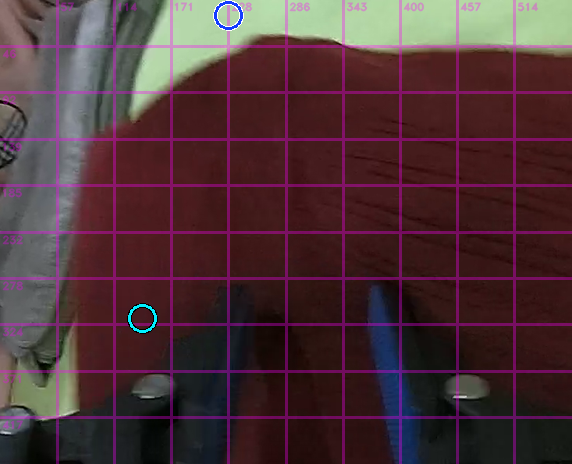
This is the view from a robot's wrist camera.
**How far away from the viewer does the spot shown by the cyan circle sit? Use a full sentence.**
The z-distance from the camera to the spot shown by the cyan circle is 6.5 in.

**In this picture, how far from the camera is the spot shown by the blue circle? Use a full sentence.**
The z-distance from the camera to the spot shown by the blue circle is 13.6 in.

